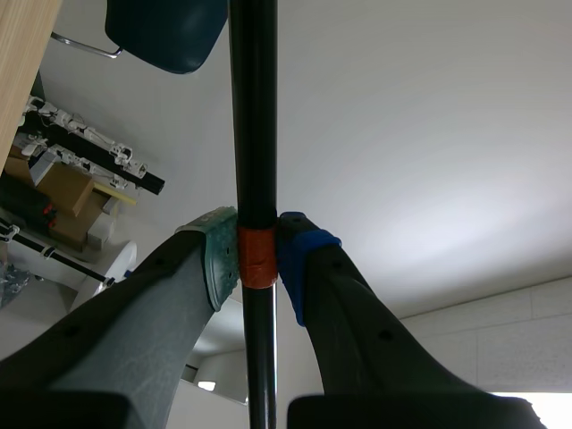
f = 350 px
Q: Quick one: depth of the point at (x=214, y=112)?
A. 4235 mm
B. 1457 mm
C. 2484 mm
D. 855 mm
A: B
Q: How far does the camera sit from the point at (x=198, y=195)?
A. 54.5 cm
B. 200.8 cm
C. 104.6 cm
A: B
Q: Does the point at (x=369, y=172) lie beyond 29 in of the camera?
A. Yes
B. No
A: A
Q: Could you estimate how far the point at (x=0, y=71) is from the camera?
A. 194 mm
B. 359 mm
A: B
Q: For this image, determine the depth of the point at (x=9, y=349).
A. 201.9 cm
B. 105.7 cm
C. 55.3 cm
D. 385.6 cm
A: A
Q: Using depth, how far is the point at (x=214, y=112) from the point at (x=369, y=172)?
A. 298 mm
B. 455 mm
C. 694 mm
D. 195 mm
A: C
